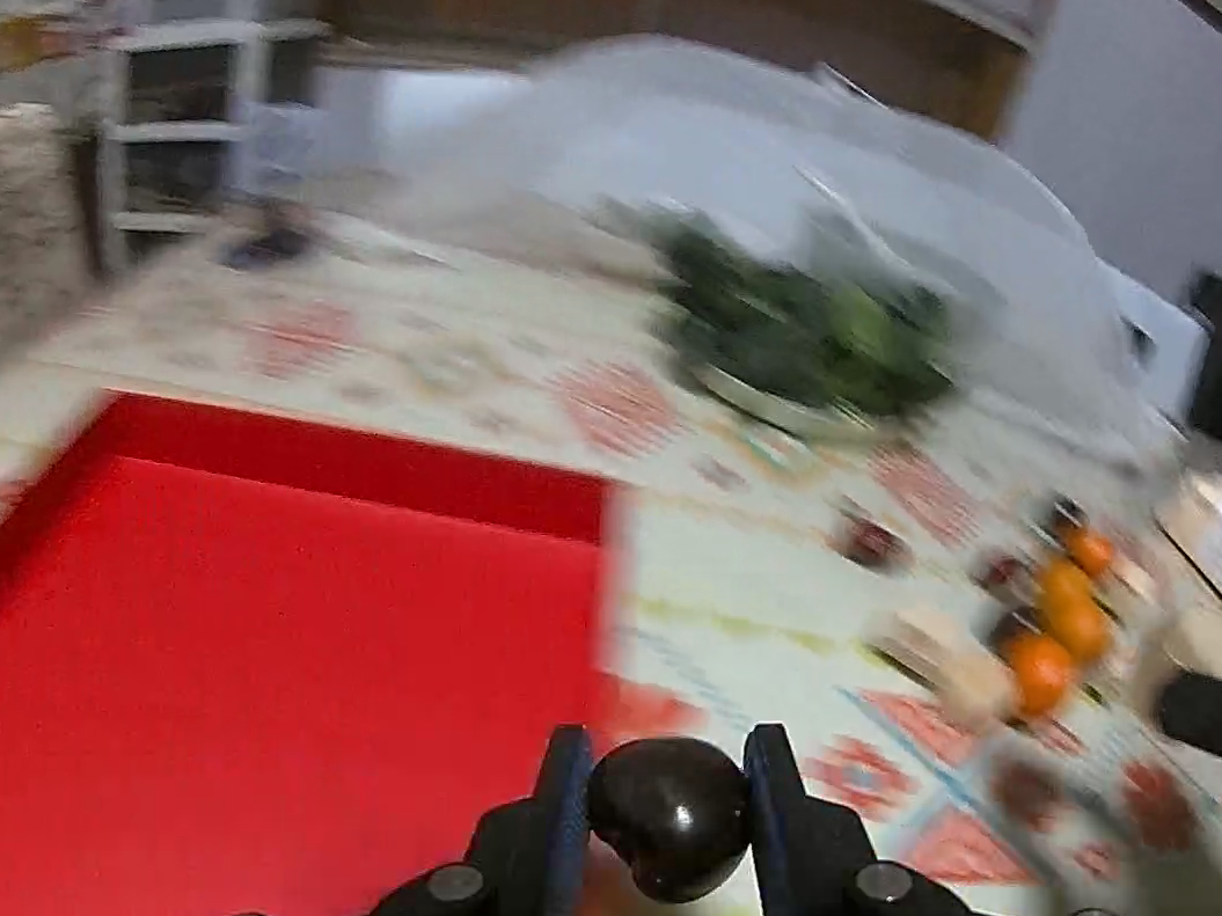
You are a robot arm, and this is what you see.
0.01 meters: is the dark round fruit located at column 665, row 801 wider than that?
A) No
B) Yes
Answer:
B
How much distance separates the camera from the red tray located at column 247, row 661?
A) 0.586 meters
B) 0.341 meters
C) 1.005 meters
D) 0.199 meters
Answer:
D
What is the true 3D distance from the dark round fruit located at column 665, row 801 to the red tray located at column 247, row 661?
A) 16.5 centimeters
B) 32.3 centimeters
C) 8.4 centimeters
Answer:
A
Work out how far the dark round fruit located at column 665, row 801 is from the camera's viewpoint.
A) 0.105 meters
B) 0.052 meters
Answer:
A
